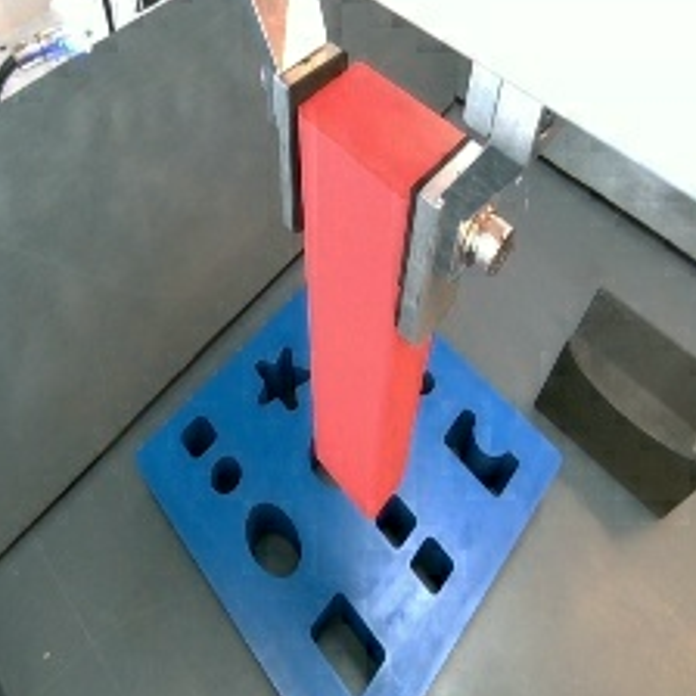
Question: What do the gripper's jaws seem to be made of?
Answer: They seem to be made of metal, with dark pads on the inside.

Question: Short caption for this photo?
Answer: Gripper holding a block above a shape board

Question: The spot at column 113, row 284 farther than the blue board at pixel column 334, row 563 by? Answer in a sentence.
Answer: The depth gap between the blue board at pixel column 334, row 563 and the farther spot at column 113, row 284 is 75 millimeters.

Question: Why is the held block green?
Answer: It isn't green; it's red.

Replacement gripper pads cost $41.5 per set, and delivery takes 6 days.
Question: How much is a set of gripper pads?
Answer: $41.5 per set

